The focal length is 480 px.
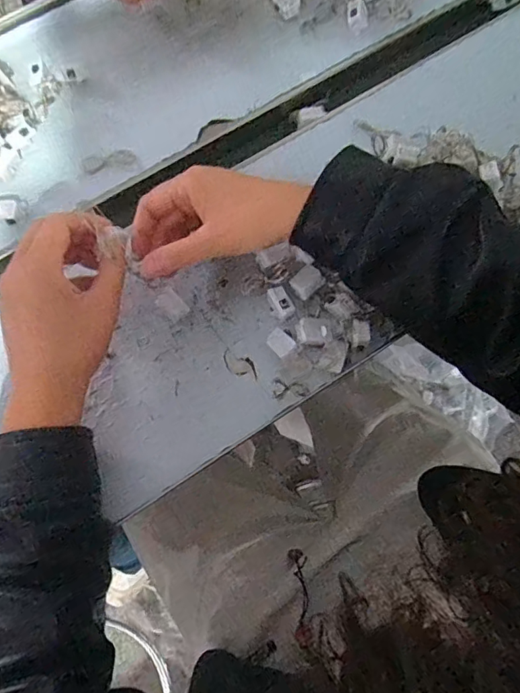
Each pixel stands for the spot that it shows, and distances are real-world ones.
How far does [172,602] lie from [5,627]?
28.1 centimetres

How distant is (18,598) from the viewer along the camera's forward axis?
11.43 inches

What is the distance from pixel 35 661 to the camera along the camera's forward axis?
0.282 m

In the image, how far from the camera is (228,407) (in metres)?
0.395

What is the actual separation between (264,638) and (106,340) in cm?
32.7

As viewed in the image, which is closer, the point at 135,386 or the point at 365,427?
the point at 135,386

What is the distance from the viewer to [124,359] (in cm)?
40.6

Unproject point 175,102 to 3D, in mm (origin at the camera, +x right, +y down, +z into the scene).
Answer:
(-83, -239, 468)

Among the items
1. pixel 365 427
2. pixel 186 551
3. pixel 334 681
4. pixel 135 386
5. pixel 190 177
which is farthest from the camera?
pixel 365 427

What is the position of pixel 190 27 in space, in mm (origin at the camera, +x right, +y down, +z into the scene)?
(-72, -329, 491)

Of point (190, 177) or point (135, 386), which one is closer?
point (190, 177)

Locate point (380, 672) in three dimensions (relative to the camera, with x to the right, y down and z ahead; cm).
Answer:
(10.9, 29.5, 44.1)

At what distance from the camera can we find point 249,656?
0.453 metres

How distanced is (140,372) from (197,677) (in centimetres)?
29.5

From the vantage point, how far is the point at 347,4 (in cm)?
46.9

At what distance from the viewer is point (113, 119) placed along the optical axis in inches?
18.10

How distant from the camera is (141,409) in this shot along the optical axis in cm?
39.6

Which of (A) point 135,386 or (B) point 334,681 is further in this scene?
(B) point 334,681

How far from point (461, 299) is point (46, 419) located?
30.1 cm

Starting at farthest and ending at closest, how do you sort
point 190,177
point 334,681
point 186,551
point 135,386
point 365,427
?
1. point 365,427
2. point 186,551
3. point 334,681
4. point 135,386
5. point 190,177

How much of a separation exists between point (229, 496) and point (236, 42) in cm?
48.3

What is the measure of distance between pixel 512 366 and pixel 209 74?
0.390m

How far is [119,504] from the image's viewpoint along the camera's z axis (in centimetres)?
36.1
